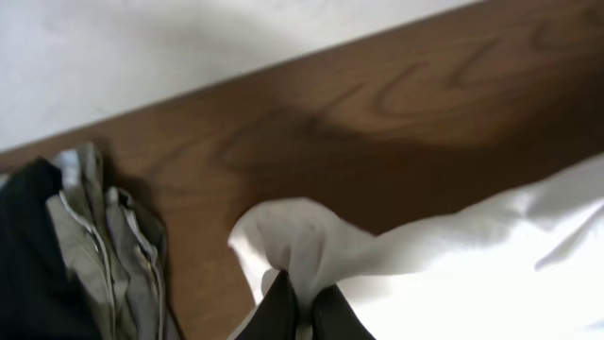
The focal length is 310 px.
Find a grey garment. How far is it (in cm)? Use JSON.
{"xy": [137, 234], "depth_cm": 28.6}
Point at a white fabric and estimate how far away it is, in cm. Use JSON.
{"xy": [487, 272], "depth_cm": 28.1}
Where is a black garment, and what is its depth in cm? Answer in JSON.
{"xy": [44, 312], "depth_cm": 22.9}
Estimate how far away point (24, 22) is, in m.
0.248
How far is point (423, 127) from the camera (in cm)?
37.1
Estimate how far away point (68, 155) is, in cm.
29.3
